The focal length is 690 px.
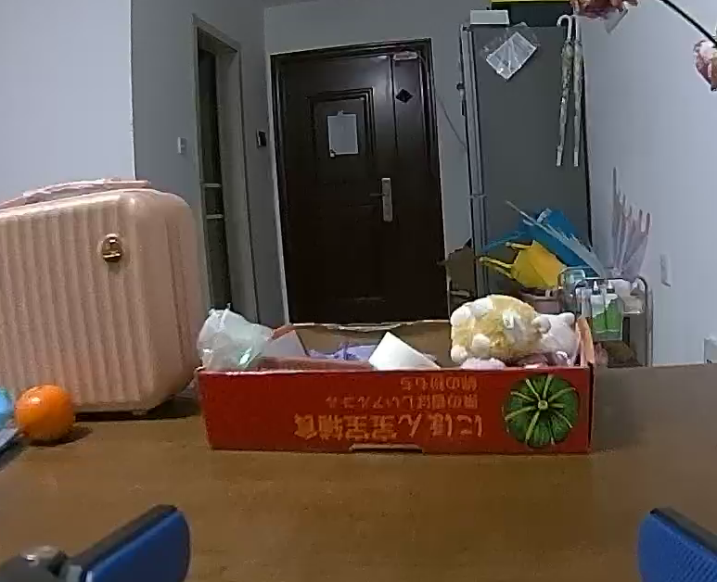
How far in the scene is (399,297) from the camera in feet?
16.677

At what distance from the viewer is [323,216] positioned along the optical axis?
199.84 inches

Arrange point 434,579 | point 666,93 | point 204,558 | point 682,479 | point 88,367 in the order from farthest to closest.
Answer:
point 666,93 → point 88,367 → point 682,479 → point 204,558 → point 434,579

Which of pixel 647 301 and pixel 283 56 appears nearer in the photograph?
pixel 647 301

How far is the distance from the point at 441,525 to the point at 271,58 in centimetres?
498.4

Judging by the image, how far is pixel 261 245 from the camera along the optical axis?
4.603 metres

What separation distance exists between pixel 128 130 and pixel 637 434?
278.9 cm

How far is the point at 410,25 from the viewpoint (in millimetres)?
4779

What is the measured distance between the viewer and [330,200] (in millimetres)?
5056

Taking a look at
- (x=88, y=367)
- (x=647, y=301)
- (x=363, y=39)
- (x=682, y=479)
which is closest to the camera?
(x=682, y=479)

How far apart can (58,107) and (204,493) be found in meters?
2.902

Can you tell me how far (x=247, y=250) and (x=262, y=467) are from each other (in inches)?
151.17

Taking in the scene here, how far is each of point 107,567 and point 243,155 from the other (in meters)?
4.427

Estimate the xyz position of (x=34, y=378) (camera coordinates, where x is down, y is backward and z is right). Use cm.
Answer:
(9.0, -70.3, -36.0)

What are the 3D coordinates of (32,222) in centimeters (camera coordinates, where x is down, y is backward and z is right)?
(-7.8, -68.0, -34.8)

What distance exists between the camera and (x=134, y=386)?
2.266ft

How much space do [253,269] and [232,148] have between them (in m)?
0.786

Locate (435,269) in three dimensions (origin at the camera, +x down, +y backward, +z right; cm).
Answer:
(-16.0, -501.5, 55.7)

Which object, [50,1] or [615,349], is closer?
[615,349]

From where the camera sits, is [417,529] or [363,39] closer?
[417,529]

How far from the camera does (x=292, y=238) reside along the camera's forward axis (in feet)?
16.826

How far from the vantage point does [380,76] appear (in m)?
4.887

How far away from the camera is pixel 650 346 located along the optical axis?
6.870 feet
